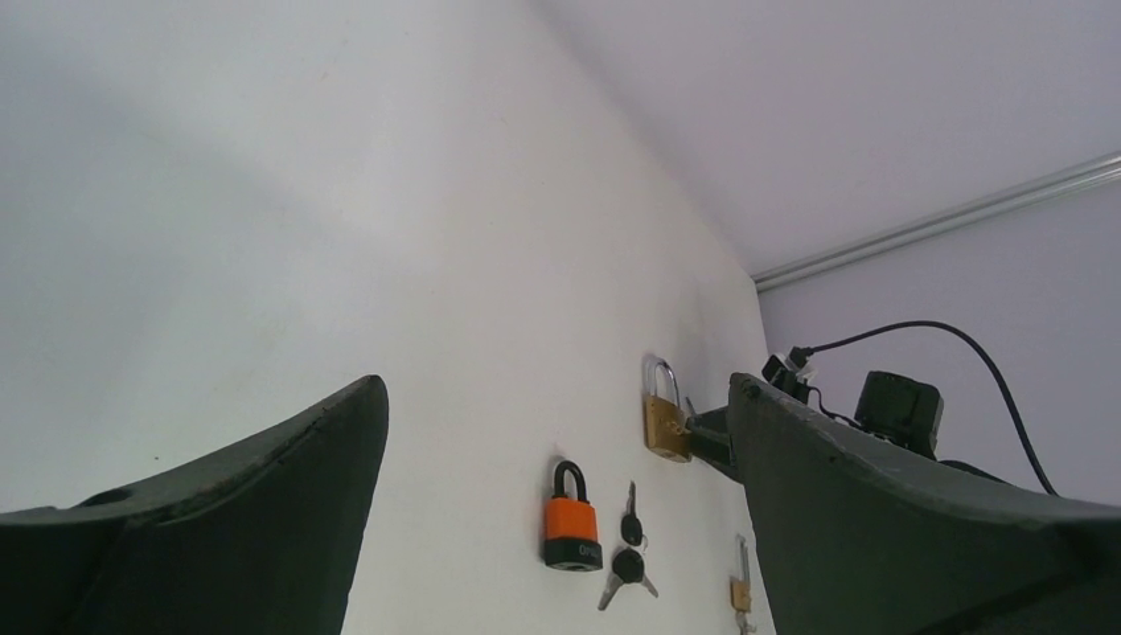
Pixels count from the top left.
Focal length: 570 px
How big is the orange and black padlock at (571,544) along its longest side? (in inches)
End to end, the orange and black padlock at (571,544) spans about 2.9 inches.

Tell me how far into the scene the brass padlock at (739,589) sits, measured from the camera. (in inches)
The distance from the camera to the brass padlock at (739,589) is 23.0 inches.

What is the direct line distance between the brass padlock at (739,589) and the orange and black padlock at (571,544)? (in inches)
Measured point to point, the brass padlock at (739,589) and the orange and black padlock at (571,544) are 12.4 inches apart.

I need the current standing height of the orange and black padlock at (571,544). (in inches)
In this pose, the height of the orange and black padlock at (571,544) is 1.0 inches.

